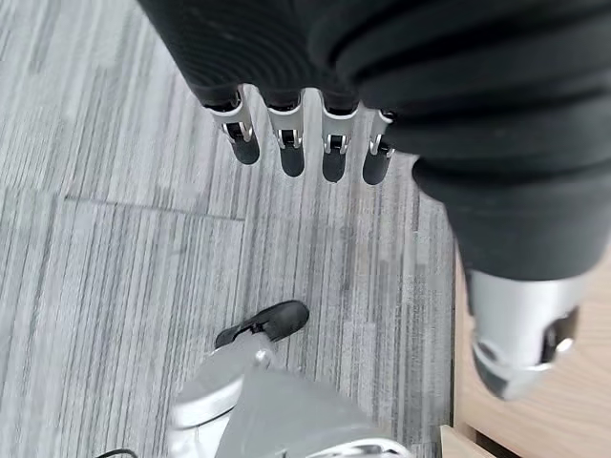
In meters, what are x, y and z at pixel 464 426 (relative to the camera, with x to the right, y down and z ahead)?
(0.326, 0.389, 0.646)

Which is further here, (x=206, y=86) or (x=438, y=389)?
(x=438, y=389)

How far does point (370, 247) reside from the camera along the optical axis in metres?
0.66

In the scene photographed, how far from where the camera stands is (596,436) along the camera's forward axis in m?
0.40

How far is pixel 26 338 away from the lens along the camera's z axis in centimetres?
49.1

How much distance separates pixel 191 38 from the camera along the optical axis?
69 mm

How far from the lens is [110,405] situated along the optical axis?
0.51 meters

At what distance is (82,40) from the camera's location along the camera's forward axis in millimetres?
558

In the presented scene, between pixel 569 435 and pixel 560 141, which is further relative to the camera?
pixel 569 435

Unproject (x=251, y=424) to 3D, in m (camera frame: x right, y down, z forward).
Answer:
(-0.032, 0.096, 0.160)

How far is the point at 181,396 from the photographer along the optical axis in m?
0.28

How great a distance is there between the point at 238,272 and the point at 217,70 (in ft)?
1.74

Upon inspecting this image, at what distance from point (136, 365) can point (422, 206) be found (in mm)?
668

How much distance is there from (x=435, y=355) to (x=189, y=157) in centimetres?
67.5

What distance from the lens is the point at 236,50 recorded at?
70 millimetres

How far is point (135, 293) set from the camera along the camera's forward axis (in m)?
0.54

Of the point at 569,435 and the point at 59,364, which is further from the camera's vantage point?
the point at 59,364

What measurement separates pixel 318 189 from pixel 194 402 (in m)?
0.47

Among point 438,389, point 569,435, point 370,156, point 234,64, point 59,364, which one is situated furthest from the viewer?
point 438,389

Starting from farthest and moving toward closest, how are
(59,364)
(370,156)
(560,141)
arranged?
(59,364)
(370,156)
(560,141)

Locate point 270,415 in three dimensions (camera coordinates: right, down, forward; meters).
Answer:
(-0.022, 0.092, 0.162)

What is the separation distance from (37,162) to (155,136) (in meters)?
0.20

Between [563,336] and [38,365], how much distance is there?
2.243 ft
